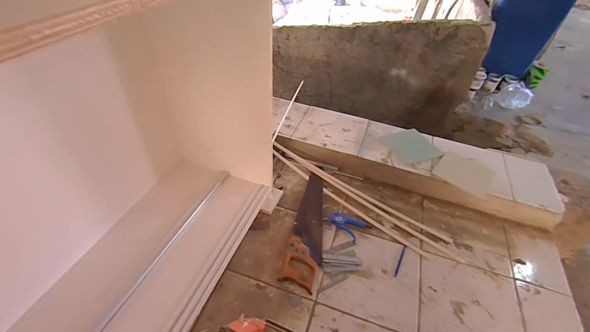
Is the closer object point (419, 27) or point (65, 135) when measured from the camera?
point (65, 135)

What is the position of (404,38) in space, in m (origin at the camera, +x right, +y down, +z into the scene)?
(0.865, -1.002, 2.335)

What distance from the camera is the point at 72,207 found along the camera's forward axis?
838 millimetres

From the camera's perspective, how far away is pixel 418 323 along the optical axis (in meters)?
0.883

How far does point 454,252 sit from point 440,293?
175mm

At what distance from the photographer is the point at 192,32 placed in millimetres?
898

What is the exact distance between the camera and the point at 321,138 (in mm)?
1327

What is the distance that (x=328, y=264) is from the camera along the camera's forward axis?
3.226 ft

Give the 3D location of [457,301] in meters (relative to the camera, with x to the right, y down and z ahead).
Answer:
(0.508, 0.423, 0.929)

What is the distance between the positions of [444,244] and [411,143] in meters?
0.440

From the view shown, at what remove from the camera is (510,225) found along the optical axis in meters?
1.227

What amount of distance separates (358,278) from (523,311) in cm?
51.1

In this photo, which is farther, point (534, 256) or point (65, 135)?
point (534, 256)

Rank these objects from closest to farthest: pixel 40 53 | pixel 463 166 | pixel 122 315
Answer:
pixel 40 53 → pixel 122 315 → pixel 463 166

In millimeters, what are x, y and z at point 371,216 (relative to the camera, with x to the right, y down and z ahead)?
(298, 196, 1147)

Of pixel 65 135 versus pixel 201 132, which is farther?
pixel 201 132

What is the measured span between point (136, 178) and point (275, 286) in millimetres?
589

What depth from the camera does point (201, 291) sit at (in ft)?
2.706

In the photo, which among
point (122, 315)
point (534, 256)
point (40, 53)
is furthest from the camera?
point (534, 256)

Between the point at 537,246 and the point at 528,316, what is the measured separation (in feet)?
0.997

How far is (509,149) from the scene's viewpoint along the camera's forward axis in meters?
2.131

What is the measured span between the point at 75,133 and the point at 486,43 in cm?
246.2

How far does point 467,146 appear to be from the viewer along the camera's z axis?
1.335m
